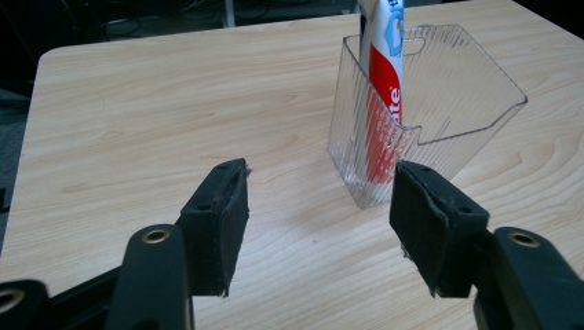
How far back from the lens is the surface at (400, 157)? 207 millimetres.
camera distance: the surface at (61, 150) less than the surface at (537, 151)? Yes.
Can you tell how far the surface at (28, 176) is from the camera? 260 millimetres.
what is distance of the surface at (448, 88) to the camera 266 millimetres.
